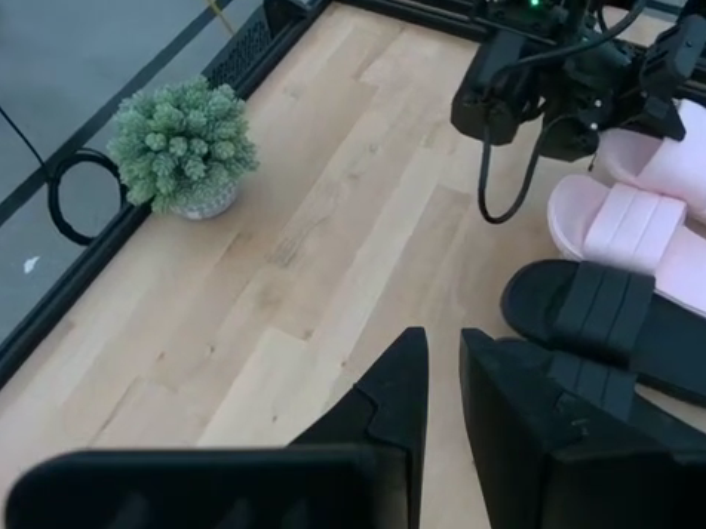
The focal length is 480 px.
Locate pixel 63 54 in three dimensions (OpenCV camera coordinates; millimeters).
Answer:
(-1205, -882, 2141)

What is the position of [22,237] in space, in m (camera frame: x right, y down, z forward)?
(-1.068, -0.087, 1.676)

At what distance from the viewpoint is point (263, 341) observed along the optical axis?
517mm

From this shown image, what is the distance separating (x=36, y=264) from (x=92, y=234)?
19.4 cm

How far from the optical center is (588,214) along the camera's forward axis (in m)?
0.484

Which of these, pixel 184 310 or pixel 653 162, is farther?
pixel 184 310

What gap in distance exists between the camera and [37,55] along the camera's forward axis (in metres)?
2.143

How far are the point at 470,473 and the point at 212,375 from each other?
27.2 centimetres

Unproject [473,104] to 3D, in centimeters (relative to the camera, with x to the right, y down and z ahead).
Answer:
(9.9, -13.1, 38.5)

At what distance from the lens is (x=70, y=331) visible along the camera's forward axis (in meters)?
0.539

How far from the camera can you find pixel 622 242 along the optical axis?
1.434 feet

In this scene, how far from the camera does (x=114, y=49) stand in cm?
214.3

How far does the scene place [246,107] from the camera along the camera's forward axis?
68.7 centimetres

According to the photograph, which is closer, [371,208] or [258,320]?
[258,320]

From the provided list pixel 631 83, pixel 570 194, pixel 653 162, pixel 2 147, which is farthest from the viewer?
pixel 2 147

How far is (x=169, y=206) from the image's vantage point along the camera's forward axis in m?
0.536

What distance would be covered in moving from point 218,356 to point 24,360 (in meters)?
0.197

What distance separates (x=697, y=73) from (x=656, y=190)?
0.354 m

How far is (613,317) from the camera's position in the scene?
398mm

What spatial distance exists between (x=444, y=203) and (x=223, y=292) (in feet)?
0.918

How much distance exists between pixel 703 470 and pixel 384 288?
0.504m

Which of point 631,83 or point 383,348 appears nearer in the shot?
point 631,83

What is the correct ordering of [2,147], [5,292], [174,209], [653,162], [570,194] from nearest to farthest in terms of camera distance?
1. [653,162]
2. [570,194]
3. [174,209]
4. [5,292]
5. [2,147]
